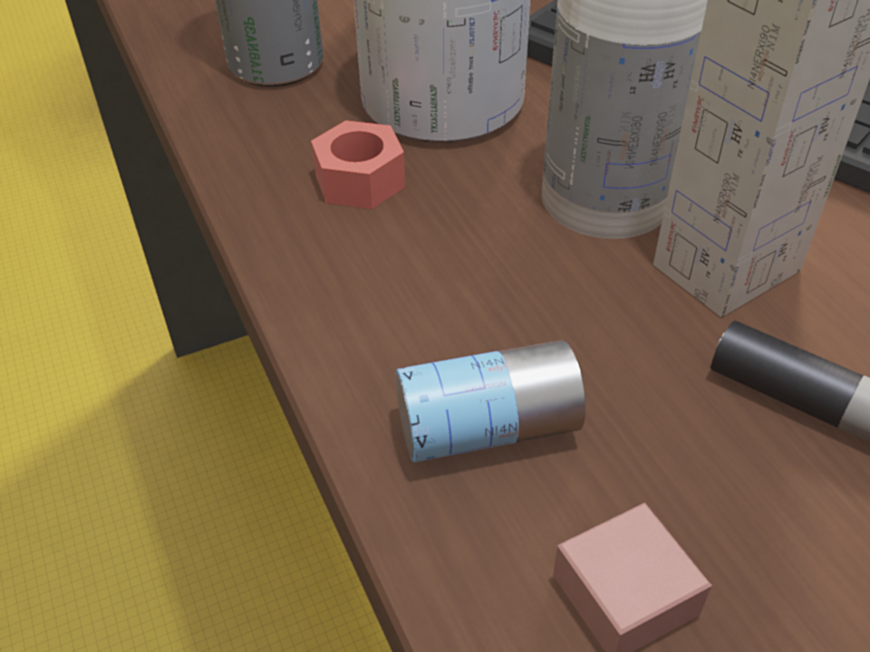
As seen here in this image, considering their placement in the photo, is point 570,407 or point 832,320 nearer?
point 570,407

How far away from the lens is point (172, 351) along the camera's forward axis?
125.5 cm

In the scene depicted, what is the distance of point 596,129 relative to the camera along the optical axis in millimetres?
382

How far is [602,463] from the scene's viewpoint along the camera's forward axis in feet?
1.098

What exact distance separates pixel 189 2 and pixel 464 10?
0.786 feet

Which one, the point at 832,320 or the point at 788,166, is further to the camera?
the point at 832,320

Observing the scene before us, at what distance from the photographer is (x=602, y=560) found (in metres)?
0.285

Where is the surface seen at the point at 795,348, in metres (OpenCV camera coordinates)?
(0.132, 0.008, 0.345)

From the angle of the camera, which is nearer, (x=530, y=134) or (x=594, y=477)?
(x=594, y=477)

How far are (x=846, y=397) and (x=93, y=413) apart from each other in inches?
40.57

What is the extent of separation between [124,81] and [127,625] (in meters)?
0.564

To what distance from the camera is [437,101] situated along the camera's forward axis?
44.8cm

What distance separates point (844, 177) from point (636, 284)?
0.414ft

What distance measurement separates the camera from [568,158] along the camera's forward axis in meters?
0.401

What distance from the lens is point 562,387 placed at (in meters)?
0.321

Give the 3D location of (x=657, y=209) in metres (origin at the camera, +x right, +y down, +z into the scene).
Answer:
(0.098, -0.051, 0.416)

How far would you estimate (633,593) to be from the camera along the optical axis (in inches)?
10.93
